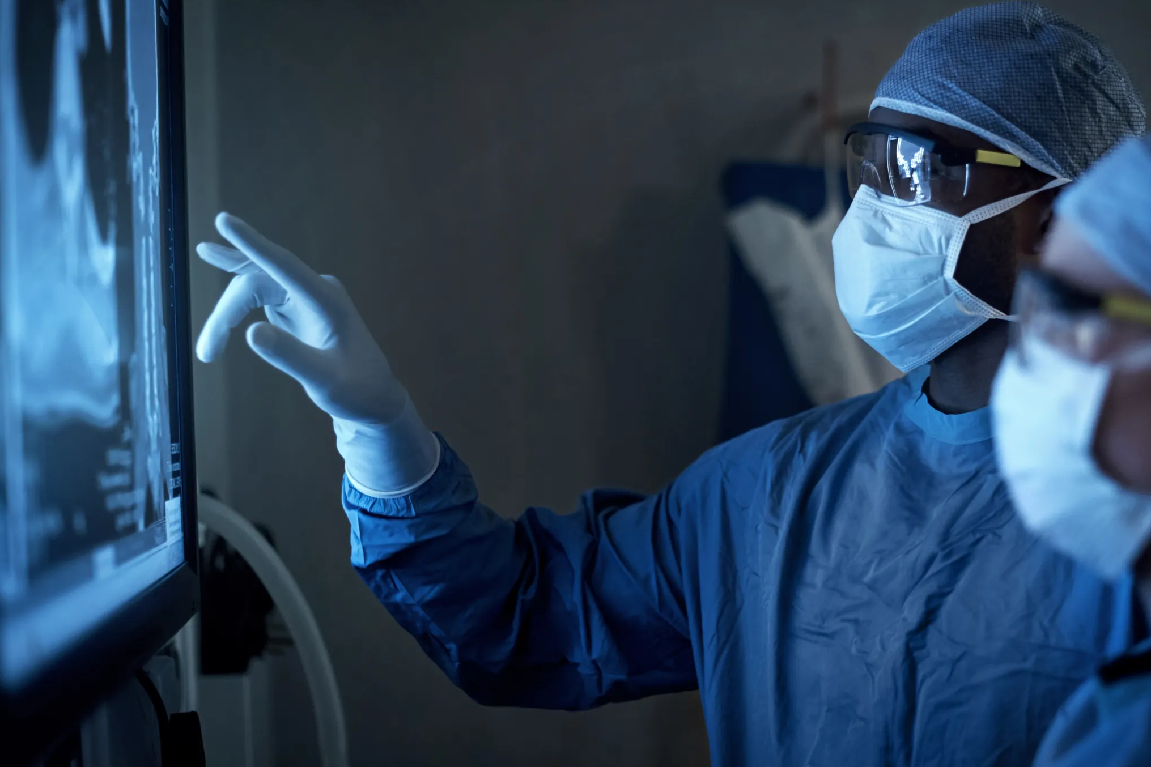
### Tell me how far into the scene the blue surgical cap at (1019, 85) sits, measured from the camera.
93.4cm

### Quick one: the white latex glove or the spot at pixel (957, 373), which is farther out from the camera?
the spot at pixel (957, 373)

### how far apart the blue surgical cap at (1019, 85) and the spot at pixel (918, 606)
36.6cm

